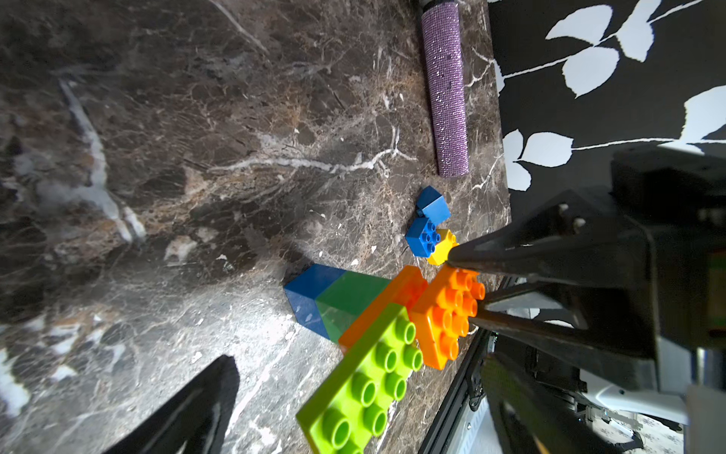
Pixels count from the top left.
the lime brick at [366, 385] depth (from camera): 10.0 centimeters
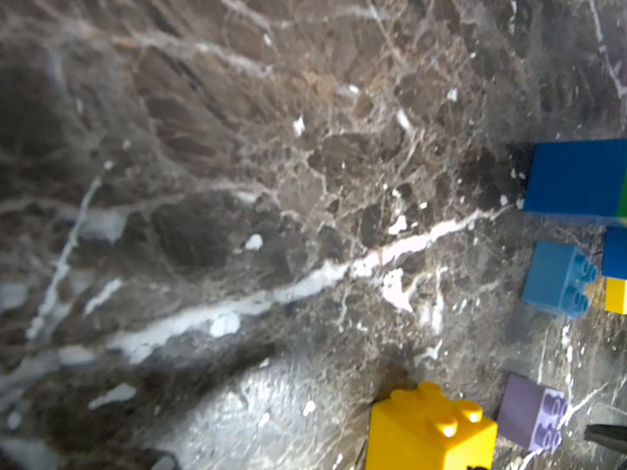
the counter at [198, 142] depth (from camera): 8.9 centimeters
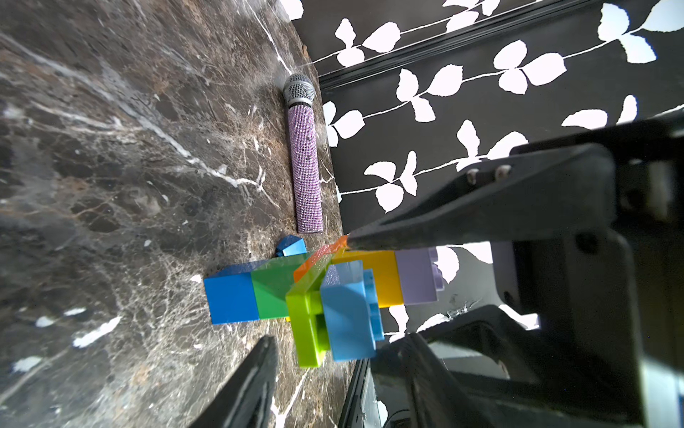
the glittery lilac microphone at [305, 163] depth (from camera): 35.1 centimeters
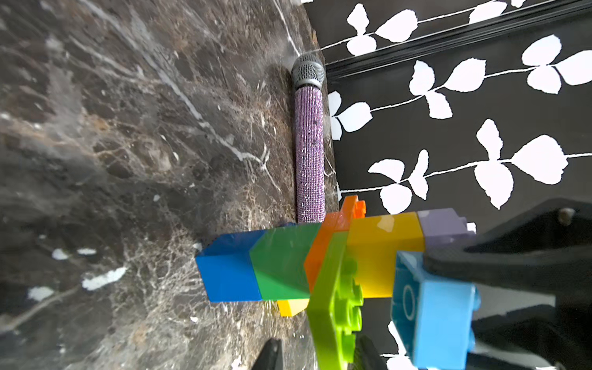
the lime brick at [333, 311] depth (from camera): 10.3 centimeters
